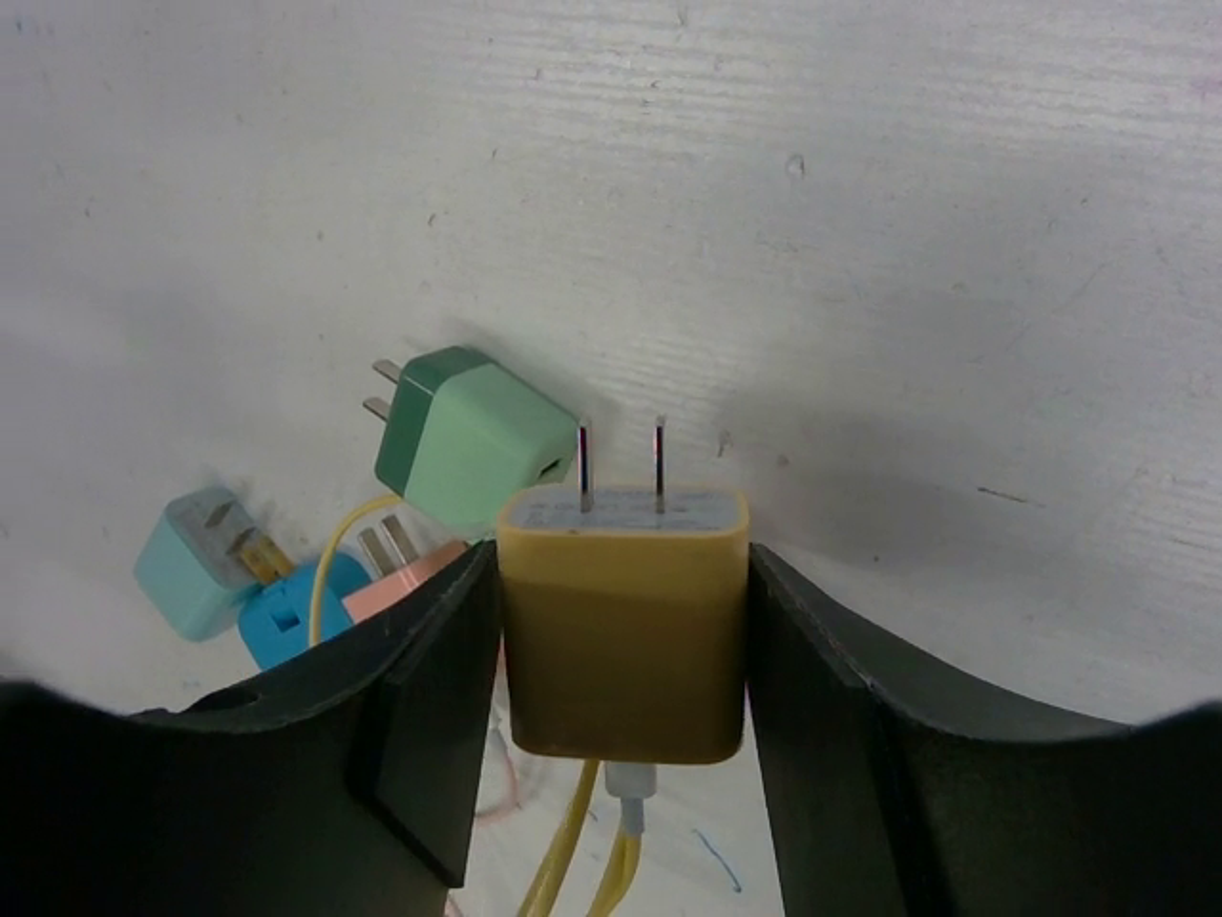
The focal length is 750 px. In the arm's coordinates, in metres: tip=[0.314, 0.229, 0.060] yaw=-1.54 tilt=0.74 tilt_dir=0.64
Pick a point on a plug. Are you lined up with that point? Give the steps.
Plug: at (472, 434)
Going straight down, the gripper lands at: (619, 560)
Gap right in the image ≈ -0.054 m
Gap up in the image ≈ 0.015 m
Image right, in the arm's axes = (cos(yaw), sin(yaw)) = (cos(-1.54), sin(-1.54)) = (0.031, -1.000)
Image up, in the arm's axes = (-sin(yaw), cos(yaw)) = (1.000, 0.031)
Move = gap right × image right + gap up × image up = -0.054 × (0.031, -1.000) + 0.015 × (1.000, 0.031) = (0.013, 0.054) m
New position = tip + move = (0.314, 0.229) + (0.013, 0.054) = (0.327, 0.283) m
Length of the move = √(0.013² + 0.054²) = 0.056 m
Lined up (within 0.02 m)? 0.056 ≥ 0.02, so no
